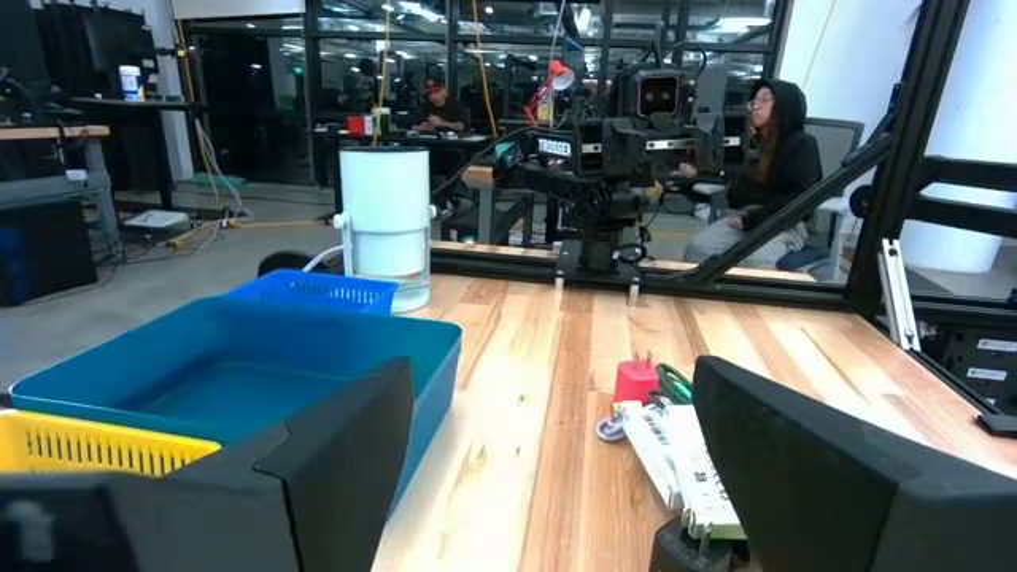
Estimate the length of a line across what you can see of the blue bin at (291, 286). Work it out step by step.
Real size ≈ 15.9 cm
Opposite edges: (250, 282), (393, 298)
Size in the image = sqrt((393 - 250)^2 + (298 - 282)^2) = 144 px
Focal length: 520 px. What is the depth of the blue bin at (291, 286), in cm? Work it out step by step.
Distance from the camera = focal length * real size / size in the image = 520 * 15.9 / 144 = 57.4 cm
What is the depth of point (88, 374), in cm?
36.4
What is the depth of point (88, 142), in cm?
309.3
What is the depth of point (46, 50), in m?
3.154
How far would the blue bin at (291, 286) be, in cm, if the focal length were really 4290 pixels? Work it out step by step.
Distance from the camera = focal length * real size / size in the image = 4290 * 15.9 / 144 = 473.7 cm
